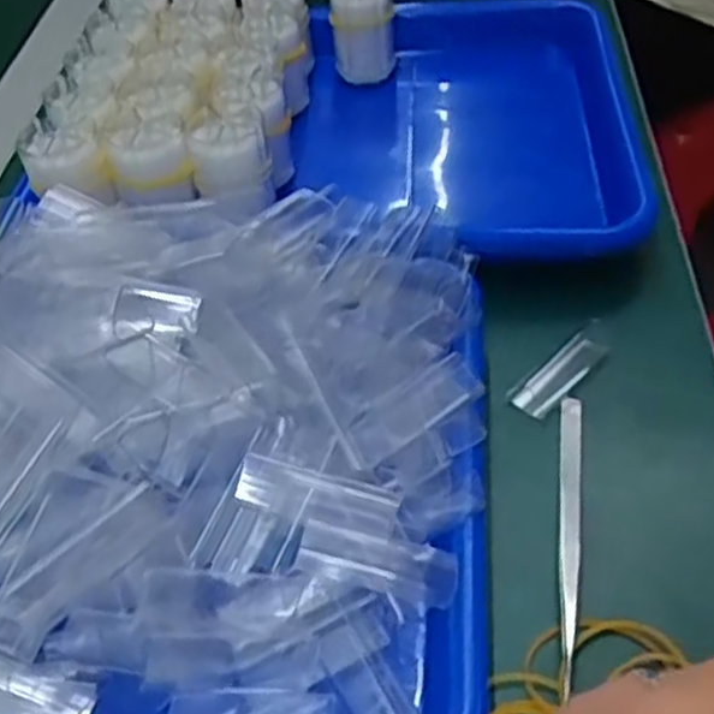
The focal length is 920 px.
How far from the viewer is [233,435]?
34.5cm

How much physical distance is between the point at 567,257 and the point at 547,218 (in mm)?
110

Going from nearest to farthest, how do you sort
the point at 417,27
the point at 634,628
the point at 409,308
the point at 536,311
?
the point at 634,628
the point at 409,308
the point at 536,311
the point at 417,27

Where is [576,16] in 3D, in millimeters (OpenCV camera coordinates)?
(152, -235, 629)

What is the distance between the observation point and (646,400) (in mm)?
419

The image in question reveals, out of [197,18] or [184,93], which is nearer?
[184,93]

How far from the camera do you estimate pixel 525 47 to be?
2.080 feet

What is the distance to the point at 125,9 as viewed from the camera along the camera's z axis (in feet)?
1.866

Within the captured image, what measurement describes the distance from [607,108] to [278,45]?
198 millimetres

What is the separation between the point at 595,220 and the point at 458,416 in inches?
8.35

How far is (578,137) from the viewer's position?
1.832ft

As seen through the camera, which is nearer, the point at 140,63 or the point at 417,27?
the point at 140,63

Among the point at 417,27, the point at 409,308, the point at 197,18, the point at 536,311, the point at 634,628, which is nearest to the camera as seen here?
the point at 634,628

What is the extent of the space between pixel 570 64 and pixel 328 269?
0.316m

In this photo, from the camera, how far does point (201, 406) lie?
13.35 inches

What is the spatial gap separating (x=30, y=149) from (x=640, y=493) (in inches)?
13.07

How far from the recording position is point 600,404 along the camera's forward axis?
41.1cm

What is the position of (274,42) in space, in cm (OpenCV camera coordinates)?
(-4.8, -18.3, 53.0)

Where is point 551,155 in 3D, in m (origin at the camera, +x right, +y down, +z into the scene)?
(0.125, -0.130, 0.588)

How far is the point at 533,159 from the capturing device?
1.963 feet

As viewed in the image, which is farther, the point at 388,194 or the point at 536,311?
the point at 388,194

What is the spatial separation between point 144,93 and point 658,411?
311 mm

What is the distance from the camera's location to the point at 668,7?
111.0cm
